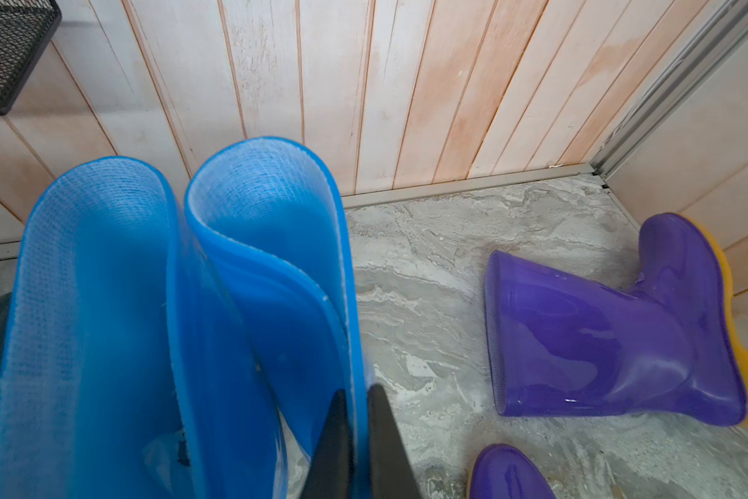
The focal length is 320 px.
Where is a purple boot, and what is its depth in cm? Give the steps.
Pixel: (593, 349)
Edges: (486, 323), (731, 318)
Apparent size = sqrt((731 - 486)^2 + (323 - 318)^2) = 245 px
True size: about 27.1 cm
Depth = focal length * true size / apparent size = 320 * 27.1 / 245 = 35.4 cm
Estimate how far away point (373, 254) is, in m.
0.425
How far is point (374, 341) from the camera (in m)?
0.365
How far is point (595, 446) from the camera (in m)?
0.336
